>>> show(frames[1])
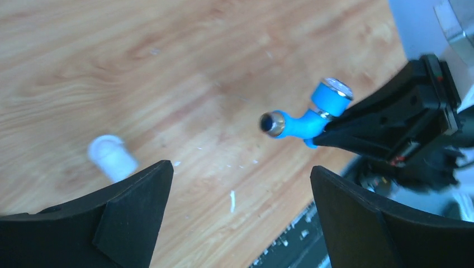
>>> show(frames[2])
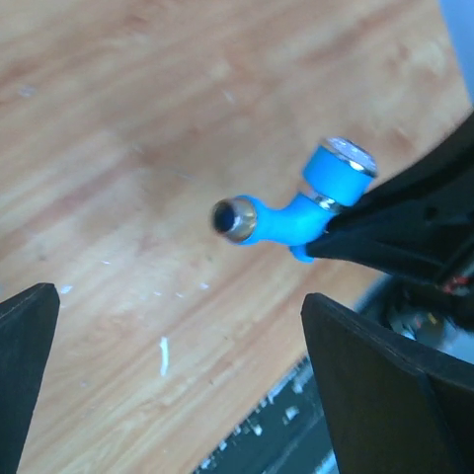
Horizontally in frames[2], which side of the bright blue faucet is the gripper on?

left

